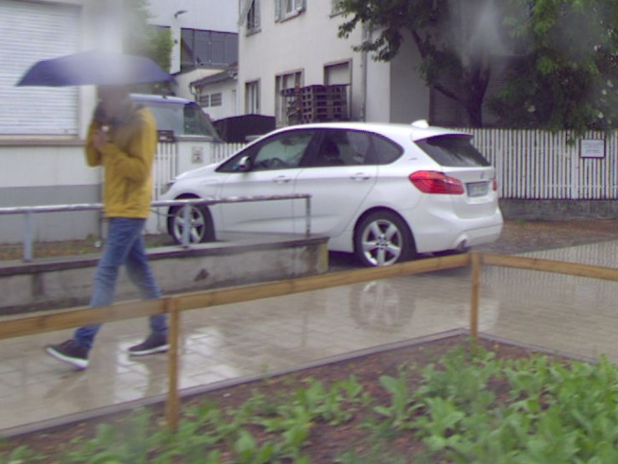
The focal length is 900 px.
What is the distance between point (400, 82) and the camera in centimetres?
1879

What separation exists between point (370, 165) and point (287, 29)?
16.9m

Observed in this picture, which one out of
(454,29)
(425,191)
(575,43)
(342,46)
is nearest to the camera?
(425,191)

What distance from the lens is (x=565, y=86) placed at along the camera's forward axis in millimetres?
15897

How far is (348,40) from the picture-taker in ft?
68.9

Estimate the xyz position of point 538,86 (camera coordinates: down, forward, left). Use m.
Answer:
(-2.47, 15.70, -4.07)

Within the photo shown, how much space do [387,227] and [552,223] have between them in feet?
20.1

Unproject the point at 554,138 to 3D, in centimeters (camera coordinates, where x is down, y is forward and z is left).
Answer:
(-162, 1595, -440)

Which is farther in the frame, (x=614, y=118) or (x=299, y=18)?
(x=299, y=18)

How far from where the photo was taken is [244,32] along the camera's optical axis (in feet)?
99.6

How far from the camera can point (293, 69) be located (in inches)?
983

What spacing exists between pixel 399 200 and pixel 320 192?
96 centimetres

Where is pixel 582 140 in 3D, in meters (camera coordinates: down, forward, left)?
(-1.56, 15.95, -4.89)

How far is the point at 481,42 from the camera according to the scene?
16.9 m

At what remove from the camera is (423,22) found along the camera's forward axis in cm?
1627

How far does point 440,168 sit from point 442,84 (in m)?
7.95

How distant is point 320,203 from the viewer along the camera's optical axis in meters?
9.90

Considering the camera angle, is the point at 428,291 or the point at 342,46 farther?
the point at 342,46

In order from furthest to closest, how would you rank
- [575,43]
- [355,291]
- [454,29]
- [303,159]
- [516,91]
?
[454,29] > [516,91] > [575,43] > [303,159] > [355,291]

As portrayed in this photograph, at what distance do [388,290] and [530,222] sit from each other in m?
7.03

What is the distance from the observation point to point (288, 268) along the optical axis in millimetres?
8855

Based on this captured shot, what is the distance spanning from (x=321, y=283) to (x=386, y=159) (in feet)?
5.26

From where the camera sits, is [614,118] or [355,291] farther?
[614,118]
